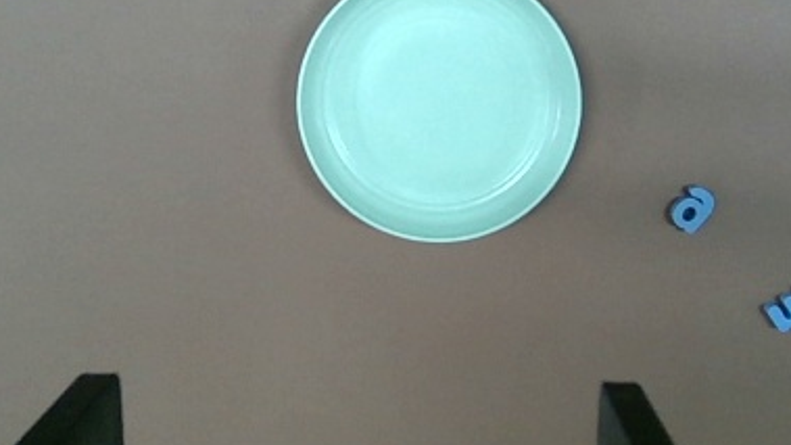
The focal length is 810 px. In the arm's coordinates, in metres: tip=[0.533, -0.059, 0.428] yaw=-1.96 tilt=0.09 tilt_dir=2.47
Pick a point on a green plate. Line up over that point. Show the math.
Green plate: pixel (437, 95)
Spot straight below the gripper: (413, 100)
Error right in the image ≈ 0.017 m
Error up in the image ≈ 0.004 m
Image right, in the arm's axes = (cos(yaw), sin(yaw)) = (cos(-1.96), sin(-1.96)) = (-0.379, -0.925)
Image up, in the arm's axes = (-sin(yaw), cos(yaw)) = (0.925, -0.379)
Move = error right × image right + error up × image up = 0.017 × (-0.379, -0.925) + 0.004 × (0.925, -0.379) = (-0.003, -0.017) m
New position = tip + move = (0.533, -0.059) + (-0.003, -0.017) = (0.530, -0.076) m
Distance to move = √((-0.003)² + (-0.017)²) = 0.017 m
Lined up to begin with (within 0.02 m)? 0.017 < 0.02, so yes
